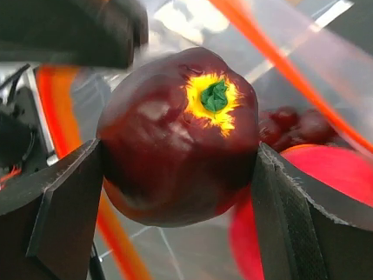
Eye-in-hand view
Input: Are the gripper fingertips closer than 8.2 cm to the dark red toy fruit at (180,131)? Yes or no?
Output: yes
